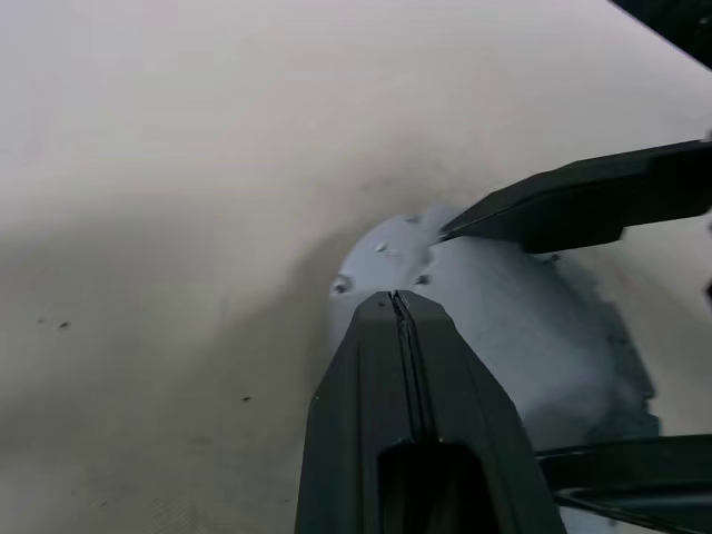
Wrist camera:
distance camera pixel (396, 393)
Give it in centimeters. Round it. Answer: 6cm, roughly.
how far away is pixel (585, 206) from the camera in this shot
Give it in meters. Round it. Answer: I'd estimate 0.13m.
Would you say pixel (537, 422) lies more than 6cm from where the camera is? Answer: yes
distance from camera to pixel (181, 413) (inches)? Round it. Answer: 4in, roughly.
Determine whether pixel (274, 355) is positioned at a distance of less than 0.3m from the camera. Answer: yes
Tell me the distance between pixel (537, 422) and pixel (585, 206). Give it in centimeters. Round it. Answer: About 6cm.
